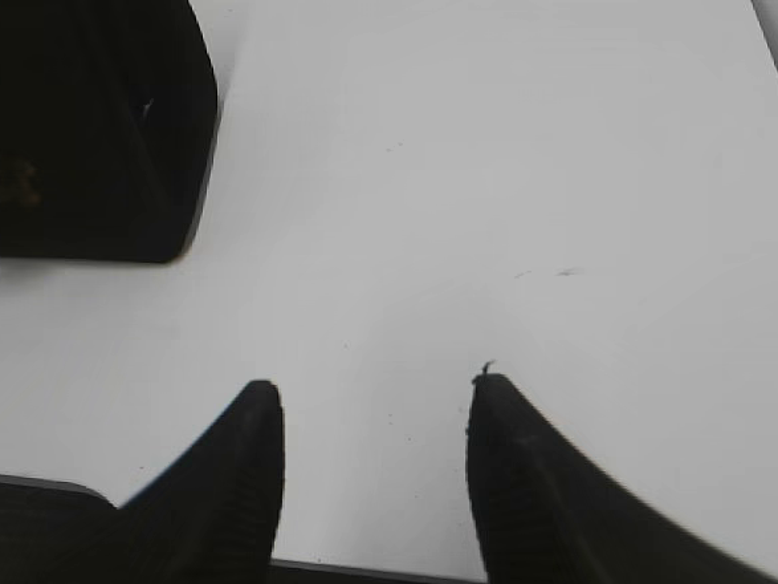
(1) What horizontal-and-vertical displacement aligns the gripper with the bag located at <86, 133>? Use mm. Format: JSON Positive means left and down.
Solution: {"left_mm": 141, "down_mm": -11}
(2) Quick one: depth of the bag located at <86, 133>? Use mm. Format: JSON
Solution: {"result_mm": 326}
